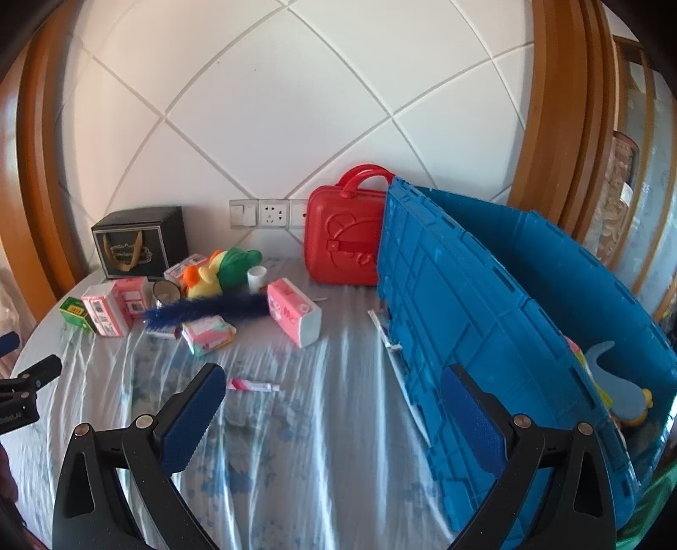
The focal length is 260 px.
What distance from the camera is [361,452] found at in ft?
1.084

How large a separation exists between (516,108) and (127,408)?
4.056 ft

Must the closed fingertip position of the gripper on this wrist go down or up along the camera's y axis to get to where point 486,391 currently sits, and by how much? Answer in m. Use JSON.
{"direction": "down", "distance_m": 0.047}

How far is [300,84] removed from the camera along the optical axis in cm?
47.8

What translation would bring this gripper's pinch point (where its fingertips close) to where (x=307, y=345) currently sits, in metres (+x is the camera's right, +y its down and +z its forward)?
(-0.049, 0.070, 0.365)

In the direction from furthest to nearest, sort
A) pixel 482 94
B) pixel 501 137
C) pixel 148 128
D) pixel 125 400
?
pixel 501 137
pixel 482 94
pixel 148 128
pixel 125 400

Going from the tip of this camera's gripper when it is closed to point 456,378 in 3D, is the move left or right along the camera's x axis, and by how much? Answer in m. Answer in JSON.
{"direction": "right", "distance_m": 0.048}

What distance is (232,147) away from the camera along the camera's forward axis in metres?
0.548

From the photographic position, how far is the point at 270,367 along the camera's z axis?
445 mm

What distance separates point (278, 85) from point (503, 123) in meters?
0.661

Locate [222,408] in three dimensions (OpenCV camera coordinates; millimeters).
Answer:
(-177, 191, 364)

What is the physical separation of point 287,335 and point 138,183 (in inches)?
23.36

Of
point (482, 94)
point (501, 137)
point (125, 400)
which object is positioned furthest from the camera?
point (501, 137)

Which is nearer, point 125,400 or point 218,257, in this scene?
point 125,400

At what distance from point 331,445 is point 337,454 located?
0.058 ft

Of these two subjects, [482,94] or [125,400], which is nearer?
[125,400]

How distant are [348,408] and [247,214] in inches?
21.01

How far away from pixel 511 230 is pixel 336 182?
1.524 ft

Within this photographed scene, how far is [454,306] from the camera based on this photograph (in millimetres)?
240

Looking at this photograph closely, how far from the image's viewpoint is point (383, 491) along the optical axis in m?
0.280

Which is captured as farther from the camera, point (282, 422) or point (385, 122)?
point (385, 122)

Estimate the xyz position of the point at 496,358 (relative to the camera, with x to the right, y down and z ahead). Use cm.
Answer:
(12.8, 5.4, 17.1)

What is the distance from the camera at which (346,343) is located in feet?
1.655

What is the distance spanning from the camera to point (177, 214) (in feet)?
1.907

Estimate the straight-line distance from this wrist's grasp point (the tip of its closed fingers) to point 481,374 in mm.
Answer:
142

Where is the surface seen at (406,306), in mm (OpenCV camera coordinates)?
(106, 24, 367)

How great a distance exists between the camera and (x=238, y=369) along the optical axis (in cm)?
43.2
